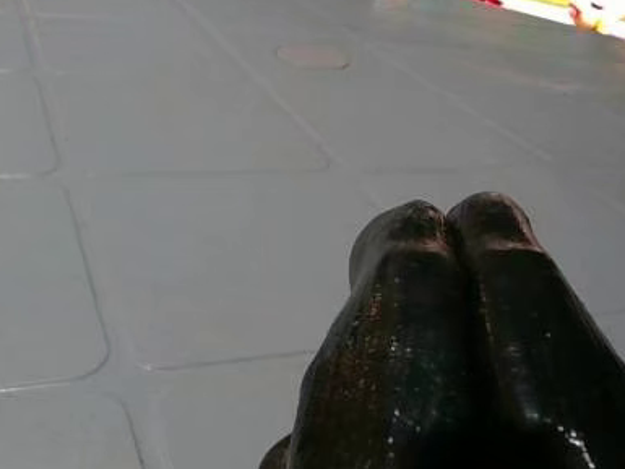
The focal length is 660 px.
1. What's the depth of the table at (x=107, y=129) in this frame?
It's roughly 29.6 cm from the lens.
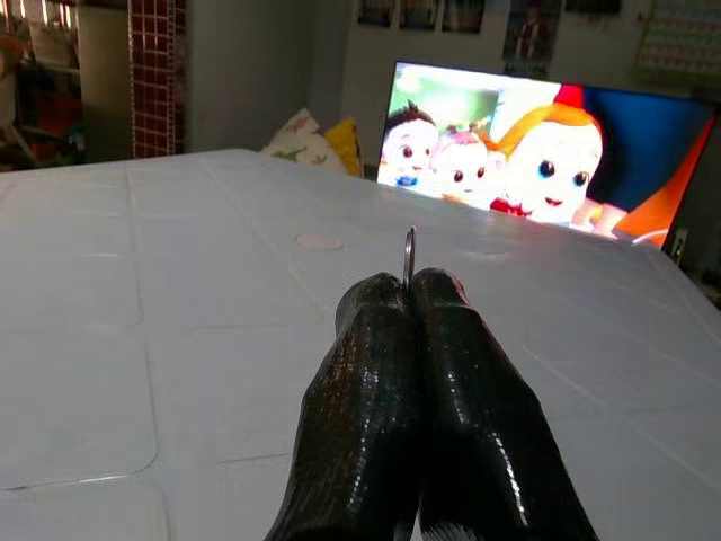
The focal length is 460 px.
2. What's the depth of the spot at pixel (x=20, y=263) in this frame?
It's roughly 31.8 cm from the lens.
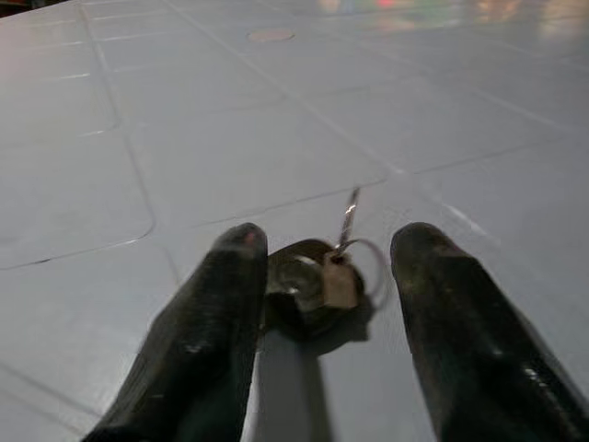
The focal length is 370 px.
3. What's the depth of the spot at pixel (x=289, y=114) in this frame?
It's roughly 23.3 cm from the lens.
